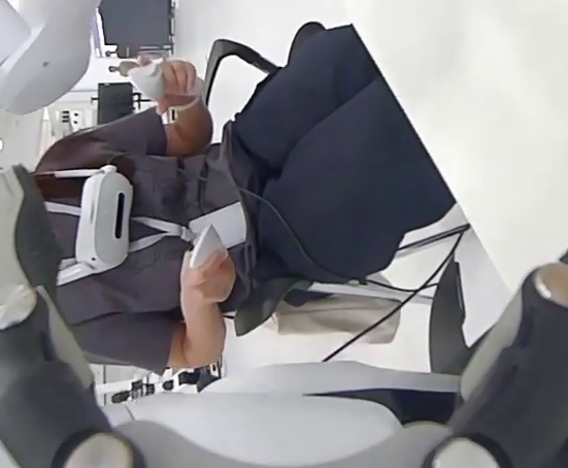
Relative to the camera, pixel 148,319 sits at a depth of 0.86 m.
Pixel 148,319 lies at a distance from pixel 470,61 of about 0.72 m.
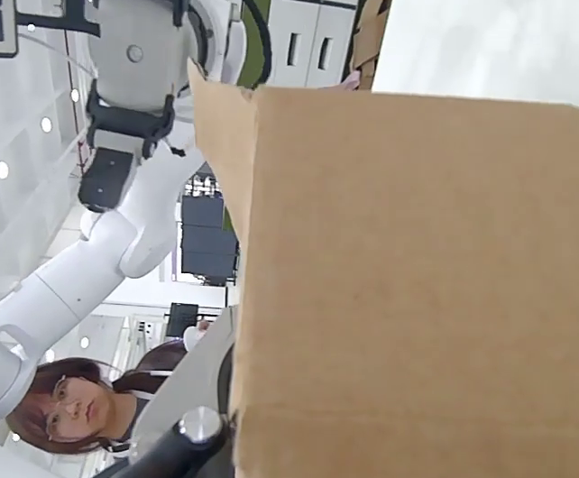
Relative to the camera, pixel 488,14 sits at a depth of 0.37 m.
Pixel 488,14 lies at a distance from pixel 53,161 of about 7.35 m.
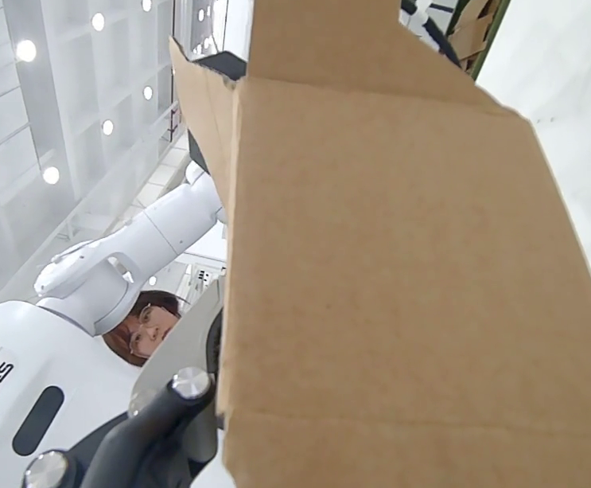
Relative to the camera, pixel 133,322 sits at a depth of 0.90 m.
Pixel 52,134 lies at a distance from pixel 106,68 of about 1.41 m.
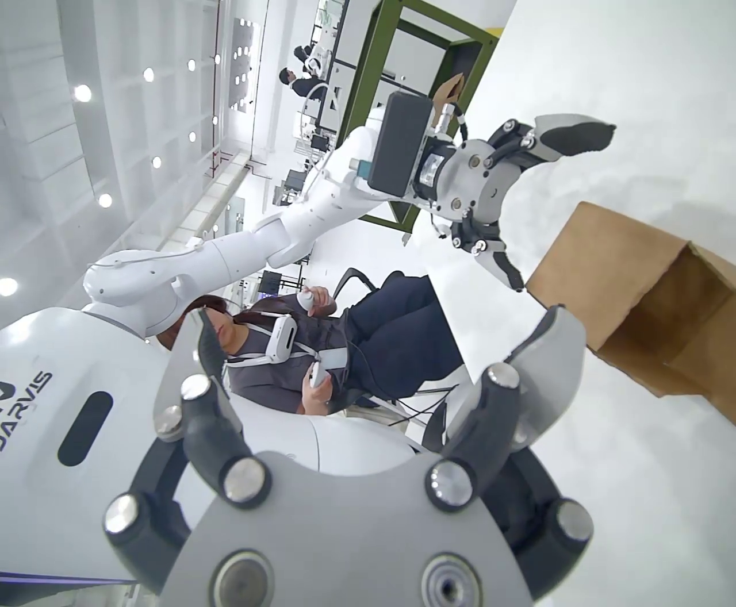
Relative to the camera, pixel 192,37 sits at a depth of 4.81 m.
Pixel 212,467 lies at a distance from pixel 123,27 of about 6.19 m.
